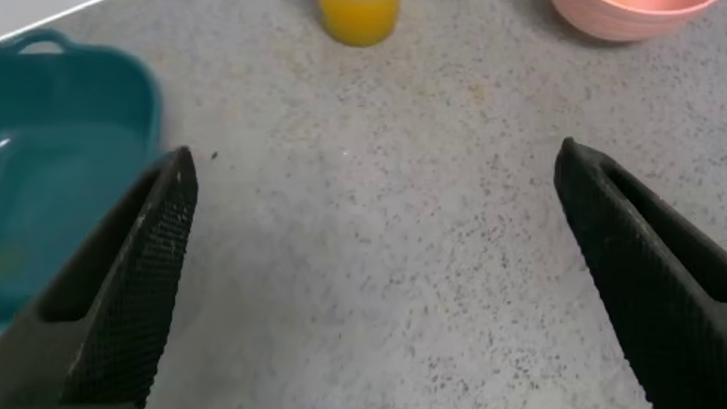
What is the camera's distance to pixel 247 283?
1.212 feet

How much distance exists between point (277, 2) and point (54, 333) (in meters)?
0.45

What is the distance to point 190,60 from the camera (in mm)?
441

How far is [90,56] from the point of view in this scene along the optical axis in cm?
35.2

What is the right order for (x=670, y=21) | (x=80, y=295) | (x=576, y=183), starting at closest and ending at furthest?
(x=80, y=295) < (x=576, y=183) < (x=670, y=21)

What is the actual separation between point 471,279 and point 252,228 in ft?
0.58

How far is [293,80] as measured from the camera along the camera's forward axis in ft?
1.42

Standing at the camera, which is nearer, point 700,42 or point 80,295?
point 80,295

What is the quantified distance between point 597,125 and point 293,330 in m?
0.31

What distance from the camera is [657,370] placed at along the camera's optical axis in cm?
8.5

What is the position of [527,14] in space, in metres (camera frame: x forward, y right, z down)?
(0.462, 0.157, -0.183)

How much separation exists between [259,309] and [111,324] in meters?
0.29

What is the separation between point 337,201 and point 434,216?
79mm

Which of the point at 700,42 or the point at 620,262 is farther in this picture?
the point at 700,42

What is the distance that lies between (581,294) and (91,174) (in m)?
0.40

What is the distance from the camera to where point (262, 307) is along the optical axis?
36.3 centimetres

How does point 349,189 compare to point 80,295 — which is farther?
point 349,189

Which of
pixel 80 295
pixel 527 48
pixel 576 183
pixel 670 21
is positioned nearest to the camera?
pixel 80 295

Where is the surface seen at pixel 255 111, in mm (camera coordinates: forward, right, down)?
(422, -97, -83)

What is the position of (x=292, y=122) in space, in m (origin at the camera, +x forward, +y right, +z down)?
(0.419, -0.063, -0.072)

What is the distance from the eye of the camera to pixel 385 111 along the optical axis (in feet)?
1.39

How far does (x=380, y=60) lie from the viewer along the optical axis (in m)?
0.44

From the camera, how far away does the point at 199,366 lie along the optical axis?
0.35 m
